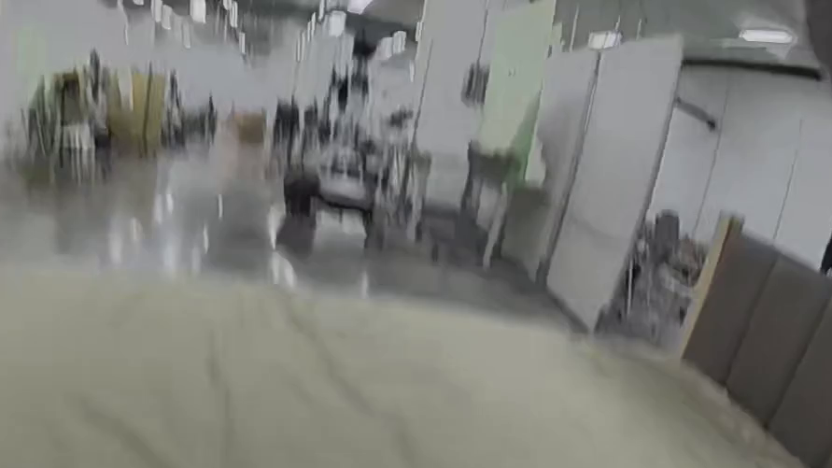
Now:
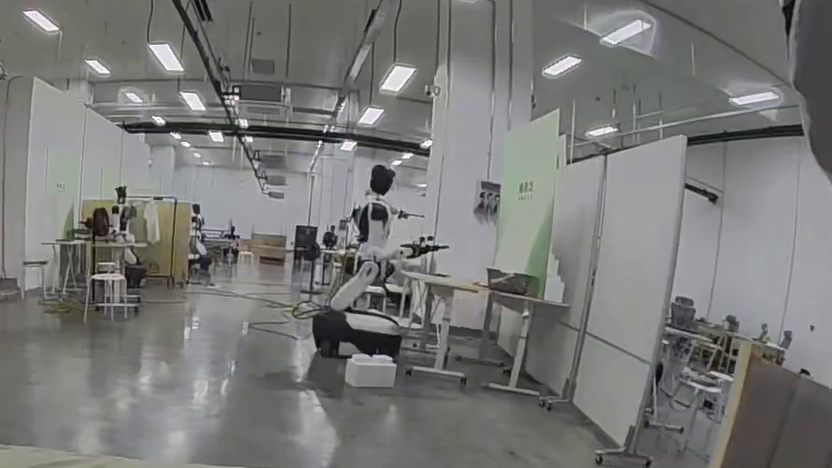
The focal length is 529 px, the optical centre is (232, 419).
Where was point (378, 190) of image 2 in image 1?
[360, 57]
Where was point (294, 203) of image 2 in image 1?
[277, 79]
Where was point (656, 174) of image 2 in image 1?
[649, 72]
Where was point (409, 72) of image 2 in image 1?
out of view
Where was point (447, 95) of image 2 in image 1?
out of view
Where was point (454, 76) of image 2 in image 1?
out of view
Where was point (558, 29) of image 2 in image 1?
out of view
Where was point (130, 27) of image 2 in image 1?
out of view
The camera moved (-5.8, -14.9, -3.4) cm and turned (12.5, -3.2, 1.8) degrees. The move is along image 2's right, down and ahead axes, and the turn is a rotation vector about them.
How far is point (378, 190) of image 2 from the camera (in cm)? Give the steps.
Match in image 1: (360, 57)
Lens distortion: too large to triangulate
Depth ~ 374.6 cm
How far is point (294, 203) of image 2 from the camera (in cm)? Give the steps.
Match in image 1: (277, 79)
Lens distortion: too large to triangulate
Depth ~ 652.8 cm
